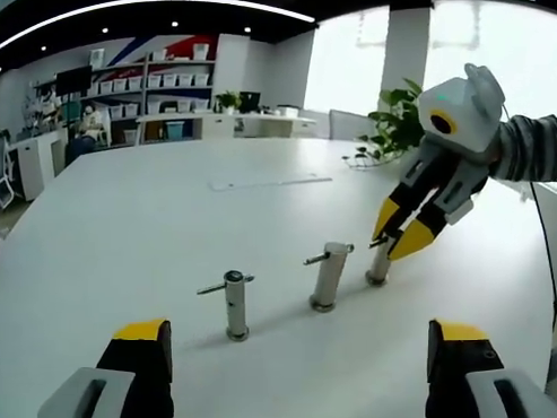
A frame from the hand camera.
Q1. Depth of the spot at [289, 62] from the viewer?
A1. ~462.5 cm

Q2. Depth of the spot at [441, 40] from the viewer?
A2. ~176.9 cm

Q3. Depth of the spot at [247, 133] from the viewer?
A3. ~440.5 cm

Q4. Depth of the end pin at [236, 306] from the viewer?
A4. ~15.2 cm

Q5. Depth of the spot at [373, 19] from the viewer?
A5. ~258.2 cm

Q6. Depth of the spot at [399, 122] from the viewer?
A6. ~71.6 cm

